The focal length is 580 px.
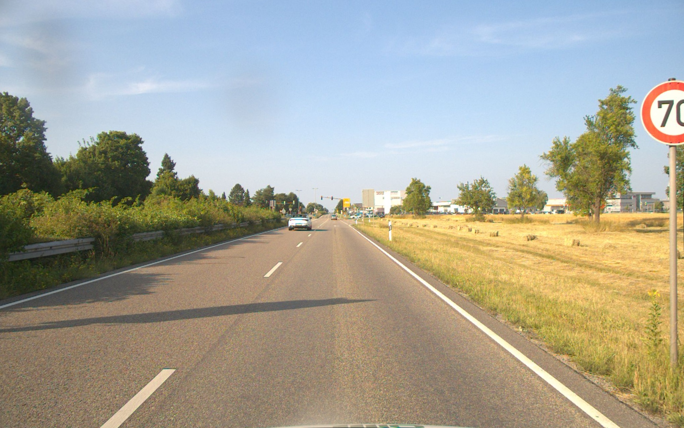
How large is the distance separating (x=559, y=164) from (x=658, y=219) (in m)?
28.4

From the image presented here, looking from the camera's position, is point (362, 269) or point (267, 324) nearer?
point (267, 324)

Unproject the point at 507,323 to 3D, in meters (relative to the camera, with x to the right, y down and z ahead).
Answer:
(2.31, 1.55, 8.31)

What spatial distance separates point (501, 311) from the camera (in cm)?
939

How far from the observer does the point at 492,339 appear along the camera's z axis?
23.3ft

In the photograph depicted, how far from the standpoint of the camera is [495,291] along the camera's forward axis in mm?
11396

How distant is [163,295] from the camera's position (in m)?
10.4

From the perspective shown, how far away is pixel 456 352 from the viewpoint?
6.39 metres

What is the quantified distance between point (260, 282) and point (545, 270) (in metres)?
10.5

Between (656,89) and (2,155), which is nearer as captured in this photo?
(656,89)

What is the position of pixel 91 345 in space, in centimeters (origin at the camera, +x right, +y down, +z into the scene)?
(-293, 147, 656)

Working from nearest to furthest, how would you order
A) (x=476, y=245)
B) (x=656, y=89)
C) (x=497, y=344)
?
(x=656, y=89) → (x=497, y=344) → (x=476, y=245)

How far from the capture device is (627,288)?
14274mm

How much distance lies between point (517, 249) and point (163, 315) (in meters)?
21.6

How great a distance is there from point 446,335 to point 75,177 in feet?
190

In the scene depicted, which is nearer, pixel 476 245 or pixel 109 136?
pixel 476 245

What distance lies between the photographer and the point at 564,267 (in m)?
20.1

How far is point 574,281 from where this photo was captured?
15.6 metres

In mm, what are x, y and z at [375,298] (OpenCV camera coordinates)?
(498, 1493, 10252)

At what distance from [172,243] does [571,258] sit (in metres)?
15.7

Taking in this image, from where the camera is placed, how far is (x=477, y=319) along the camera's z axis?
8.44 meters

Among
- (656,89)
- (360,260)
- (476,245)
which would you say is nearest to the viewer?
(656,89)

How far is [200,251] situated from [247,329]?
14632 mm
